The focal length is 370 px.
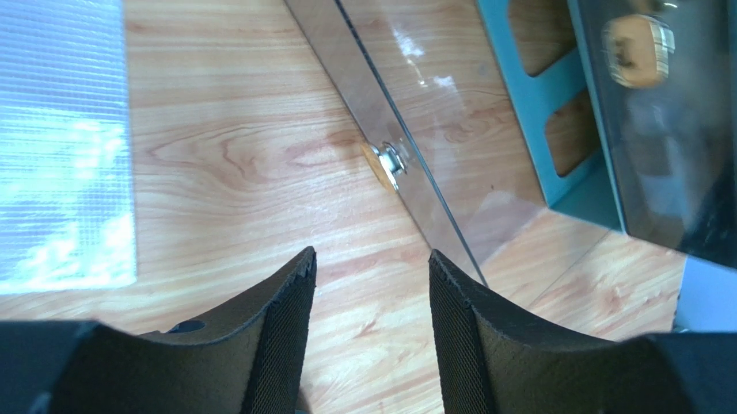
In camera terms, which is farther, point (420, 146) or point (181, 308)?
point (420, 146)

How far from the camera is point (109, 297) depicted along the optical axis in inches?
9.00

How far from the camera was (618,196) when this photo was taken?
29.0cm

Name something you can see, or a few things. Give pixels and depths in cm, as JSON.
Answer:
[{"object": "small wooden knob", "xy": [384, 164], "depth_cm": 24.6}]

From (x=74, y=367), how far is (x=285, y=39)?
0.24 metres

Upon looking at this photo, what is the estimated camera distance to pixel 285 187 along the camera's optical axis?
0.26 meters

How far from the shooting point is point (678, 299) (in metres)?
0.61

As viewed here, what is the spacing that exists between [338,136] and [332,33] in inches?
2.66

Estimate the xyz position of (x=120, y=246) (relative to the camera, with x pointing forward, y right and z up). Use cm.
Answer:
(22.4, -15.3, -2.2)

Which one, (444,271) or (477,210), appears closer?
(444,271)

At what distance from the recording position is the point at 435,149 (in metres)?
0.30

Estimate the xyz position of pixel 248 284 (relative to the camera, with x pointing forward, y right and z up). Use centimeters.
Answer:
(26.5, -8.9, -5.2)

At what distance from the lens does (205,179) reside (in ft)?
0.77

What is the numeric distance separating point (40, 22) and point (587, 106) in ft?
1.35

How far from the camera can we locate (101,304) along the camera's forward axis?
0.23m

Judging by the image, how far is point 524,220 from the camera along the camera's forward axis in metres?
0.37

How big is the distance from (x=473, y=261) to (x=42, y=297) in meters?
0.32
